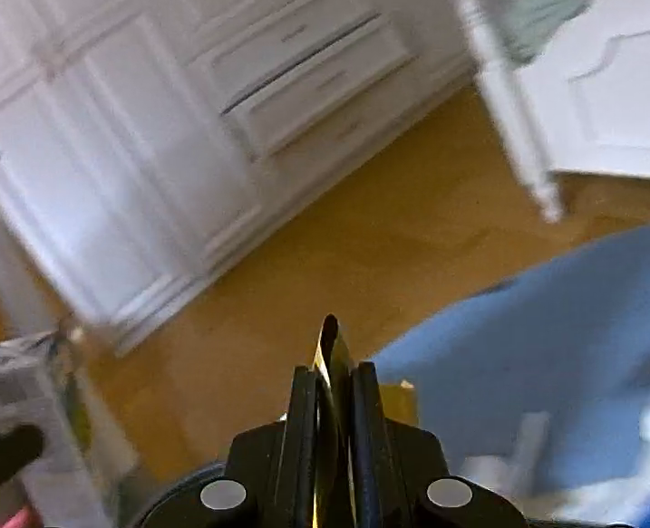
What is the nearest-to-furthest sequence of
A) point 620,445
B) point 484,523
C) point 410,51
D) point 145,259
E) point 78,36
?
point 484,523 → point 620,445 → point 78,36 → point 145,259 → point 410,51

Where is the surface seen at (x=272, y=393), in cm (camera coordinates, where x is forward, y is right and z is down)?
(142.0, -13.5, 33.4)

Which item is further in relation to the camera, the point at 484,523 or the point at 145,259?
the point at 145,259

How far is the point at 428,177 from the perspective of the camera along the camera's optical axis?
6.545 ft

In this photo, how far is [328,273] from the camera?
179.1 cm

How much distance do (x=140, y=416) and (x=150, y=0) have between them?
1.48 meters

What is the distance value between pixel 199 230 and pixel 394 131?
0.99m

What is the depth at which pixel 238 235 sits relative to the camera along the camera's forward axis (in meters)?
2.22

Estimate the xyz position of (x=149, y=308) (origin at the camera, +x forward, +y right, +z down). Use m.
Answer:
(2.101, -0.681, 0.173)

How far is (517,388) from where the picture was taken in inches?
12.77

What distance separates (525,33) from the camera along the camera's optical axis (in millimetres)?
1110

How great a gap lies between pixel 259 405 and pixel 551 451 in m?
1.19

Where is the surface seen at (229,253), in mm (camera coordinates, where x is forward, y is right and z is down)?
(2213, -378, -43)

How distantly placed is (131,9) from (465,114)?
1443 millimetres

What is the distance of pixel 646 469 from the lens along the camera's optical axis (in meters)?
0.24

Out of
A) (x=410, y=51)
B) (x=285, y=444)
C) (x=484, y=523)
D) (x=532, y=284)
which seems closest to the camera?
(x=484, y=523)

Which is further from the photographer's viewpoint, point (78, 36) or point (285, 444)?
point (78, 36)

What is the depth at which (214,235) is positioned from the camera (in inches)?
85.39

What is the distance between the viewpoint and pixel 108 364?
2097 millimetres

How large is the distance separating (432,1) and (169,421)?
86.40 inches

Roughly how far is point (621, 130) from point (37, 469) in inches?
47.53

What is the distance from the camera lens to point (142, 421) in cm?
162.4
